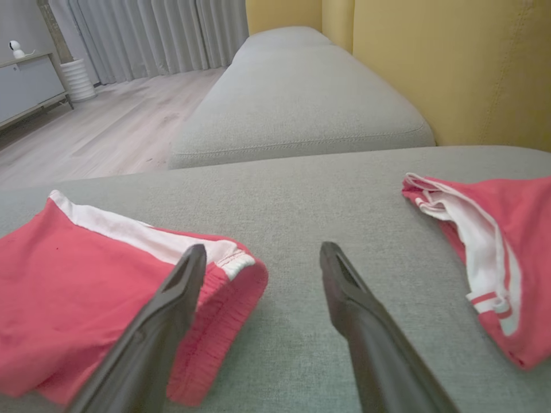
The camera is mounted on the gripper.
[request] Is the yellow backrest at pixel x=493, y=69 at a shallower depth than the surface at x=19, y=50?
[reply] Yes
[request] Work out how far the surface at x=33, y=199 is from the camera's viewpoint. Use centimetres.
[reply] 38.5 cm
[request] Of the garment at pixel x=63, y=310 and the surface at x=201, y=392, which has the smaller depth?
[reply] The surface at x=201, y=392
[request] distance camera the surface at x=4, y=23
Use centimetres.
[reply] 219.1 cm
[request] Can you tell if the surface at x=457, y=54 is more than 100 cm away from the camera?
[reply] No
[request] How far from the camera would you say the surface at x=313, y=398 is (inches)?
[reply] 5.9 in
